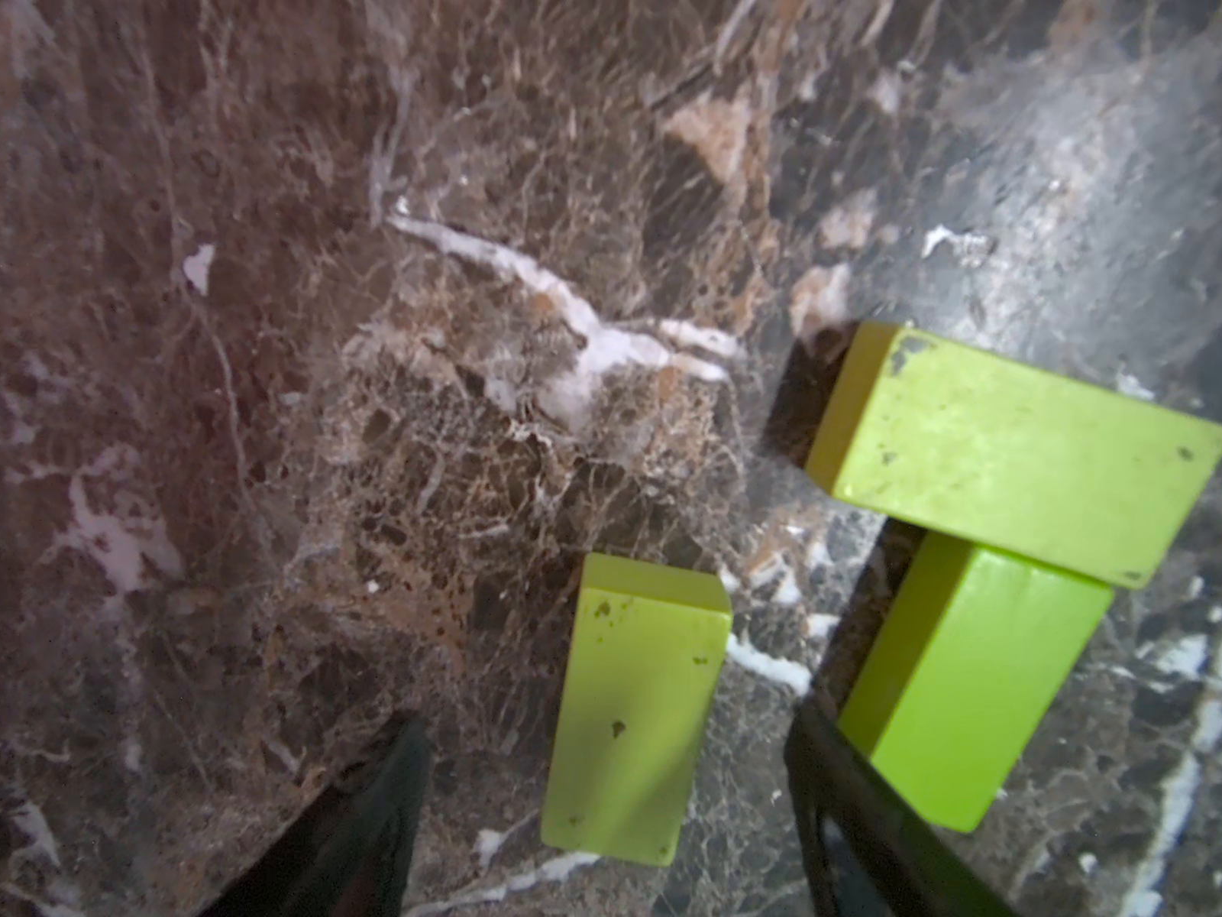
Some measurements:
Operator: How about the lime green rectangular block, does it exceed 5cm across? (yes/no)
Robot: No
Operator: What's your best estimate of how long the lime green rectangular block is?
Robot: It measures roughly 6.2cm.
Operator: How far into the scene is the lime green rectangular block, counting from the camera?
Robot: Somewhere near 10.4cm.
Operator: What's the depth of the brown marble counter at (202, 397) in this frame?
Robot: The depth is 10.8cm.
